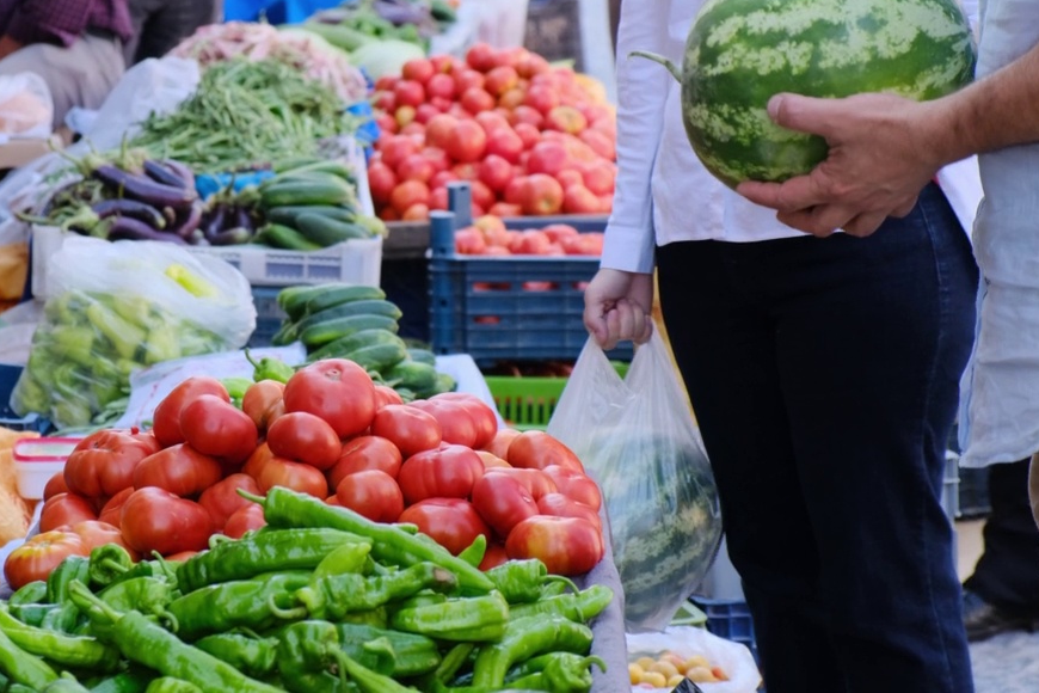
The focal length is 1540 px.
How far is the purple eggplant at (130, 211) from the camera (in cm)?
476.6
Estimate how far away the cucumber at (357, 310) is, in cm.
407.4
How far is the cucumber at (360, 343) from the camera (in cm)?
384.2
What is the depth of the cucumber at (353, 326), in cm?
397.3
